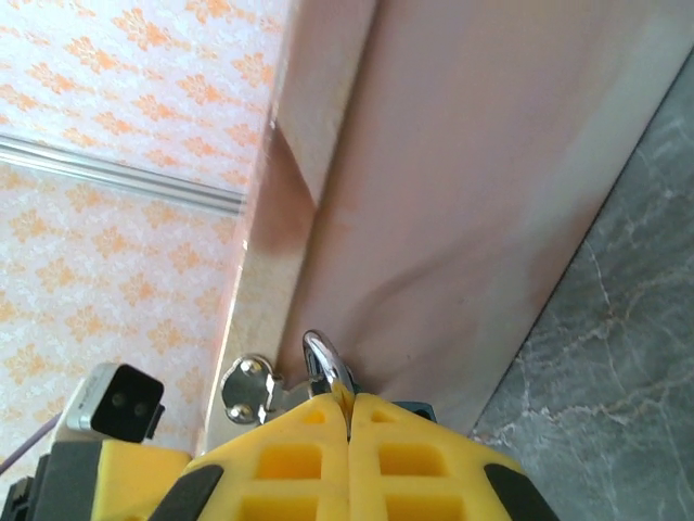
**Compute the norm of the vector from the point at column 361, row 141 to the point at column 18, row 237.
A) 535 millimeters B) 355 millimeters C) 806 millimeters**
C) 806 millimeters

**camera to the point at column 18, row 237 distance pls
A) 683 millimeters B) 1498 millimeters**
A) 683 millimeters

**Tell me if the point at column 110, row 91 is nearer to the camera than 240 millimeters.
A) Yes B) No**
B) No

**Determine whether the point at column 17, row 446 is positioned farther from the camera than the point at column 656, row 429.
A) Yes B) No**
A) Yes

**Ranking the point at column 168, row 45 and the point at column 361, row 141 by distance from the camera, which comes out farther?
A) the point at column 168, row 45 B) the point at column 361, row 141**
A) the point at column 168, row 45

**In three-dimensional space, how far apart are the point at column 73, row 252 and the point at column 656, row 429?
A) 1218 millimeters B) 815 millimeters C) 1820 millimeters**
B) 815 millimeters

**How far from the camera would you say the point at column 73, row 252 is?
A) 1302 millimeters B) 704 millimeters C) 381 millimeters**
B) 704 millimeters

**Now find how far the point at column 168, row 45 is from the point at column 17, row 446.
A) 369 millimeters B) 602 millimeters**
B) 602 millimeters

